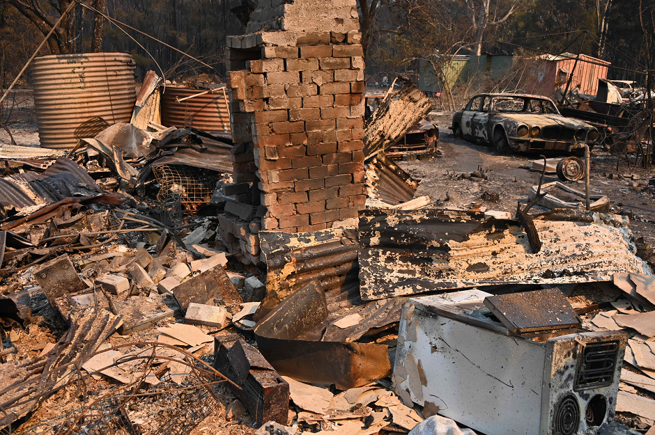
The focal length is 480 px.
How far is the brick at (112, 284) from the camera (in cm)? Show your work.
Edge pixels: (94, 281), (129, 287)
Physical span ≈ 32.7 cm
Span in pixels = sqrt((129 - 94)^2 + (287 - 281)^2) = 36 px
Distance from the camera = focal length * physical span / span in pixels = 480 * 32.7 / 36 = 436.0 cm
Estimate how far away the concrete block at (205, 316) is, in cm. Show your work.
Edge pixels: (186, 312), (229, 320)
Physical span ≈ 36.4 cm
Span in pixels = sqrt((229 - 186)^2 + (320 - 312)^2) = 44 px
Distance from the camera = focal length * physical span / span in pixels = 480 * 36.4 / 44 = 397.1 cm
